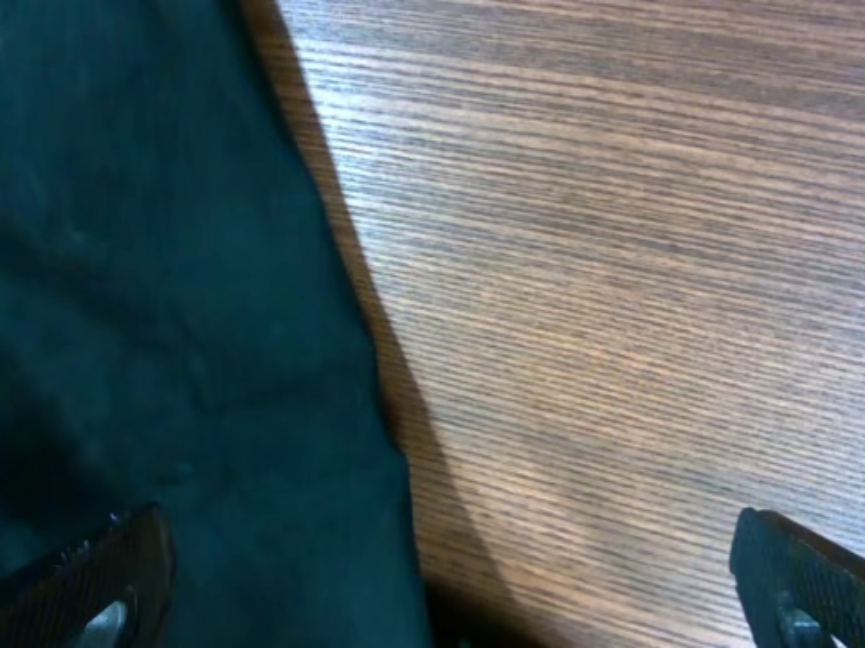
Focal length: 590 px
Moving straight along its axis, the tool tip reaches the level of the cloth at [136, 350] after 10 centimeters.
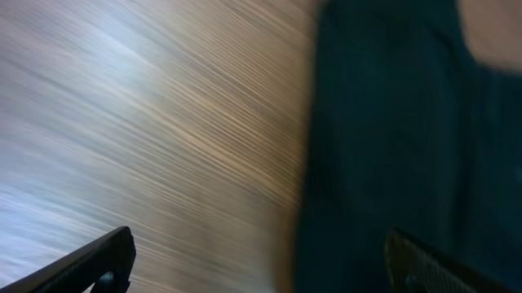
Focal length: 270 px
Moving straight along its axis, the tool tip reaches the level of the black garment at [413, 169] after 13 centimeters.
